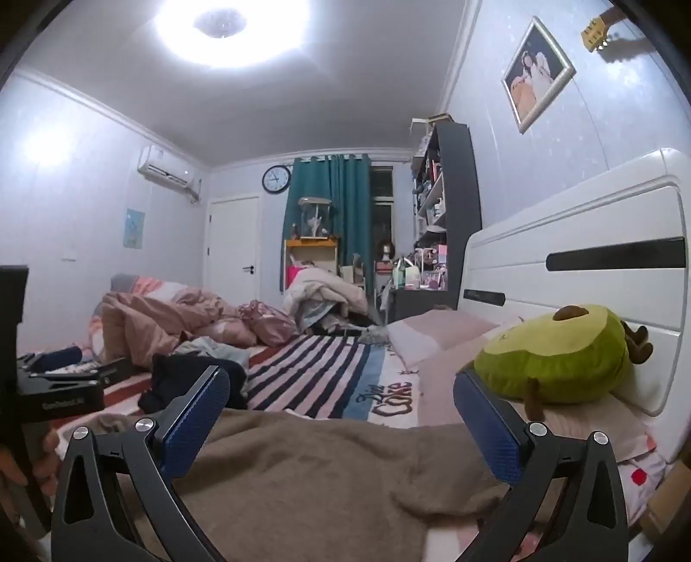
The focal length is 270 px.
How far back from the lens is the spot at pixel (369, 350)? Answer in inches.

approx. 48.7 in

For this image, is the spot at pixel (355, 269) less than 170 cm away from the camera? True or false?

false

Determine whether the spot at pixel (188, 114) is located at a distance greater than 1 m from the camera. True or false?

true

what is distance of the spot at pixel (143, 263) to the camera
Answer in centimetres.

approx. 239.3 cm

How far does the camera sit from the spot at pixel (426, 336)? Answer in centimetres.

approx. 105.1 cm

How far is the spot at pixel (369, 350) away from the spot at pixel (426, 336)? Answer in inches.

approx. 11.8 in

